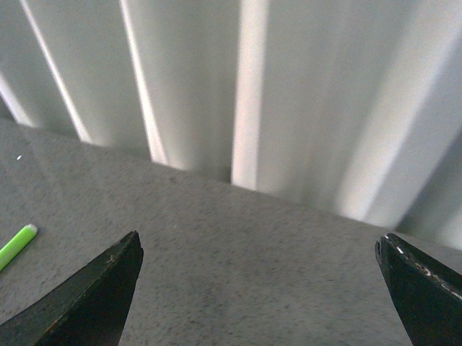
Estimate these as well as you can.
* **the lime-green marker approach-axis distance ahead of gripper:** 20.9 cm
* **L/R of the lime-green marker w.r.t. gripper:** left
